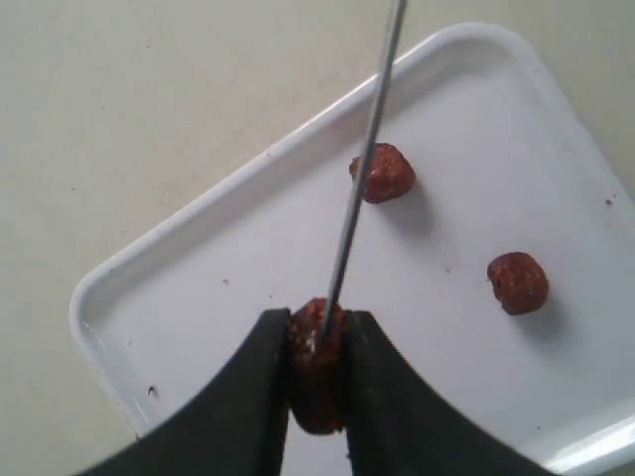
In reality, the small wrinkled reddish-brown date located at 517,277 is 2.1 cm wide.
